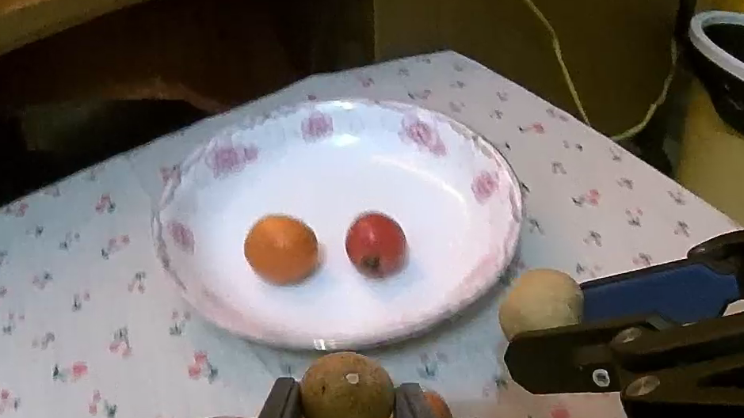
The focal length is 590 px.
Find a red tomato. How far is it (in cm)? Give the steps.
Position in the image: (375, 241)
Edge pixels: (376, 213), (376, 277)
Size in the image = 277 - 213 = 64 px
Real size ≈ 3.0 cm
Distance = focal length × real size / size in the image = 590 × 3.0 / 64 = 27.7 cm
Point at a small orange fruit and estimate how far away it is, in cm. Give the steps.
Position in the image: (279, 245)
Edge pixels: (244, 249), (318, 249)
Size in the image = 318 - 244 = 74 px
Real size ≈ 3.5 cm
Distance = focal length × real size / size in the image = 590 × 3.5 / 74 = 27.9 cm
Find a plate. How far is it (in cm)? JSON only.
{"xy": [323, 163], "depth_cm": 34.9}
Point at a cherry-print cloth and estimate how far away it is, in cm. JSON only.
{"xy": [46, 324], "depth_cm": 28.1}
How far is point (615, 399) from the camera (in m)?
0.233
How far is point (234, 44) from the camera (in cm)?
48.6
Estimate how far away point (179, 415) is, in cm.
24.2
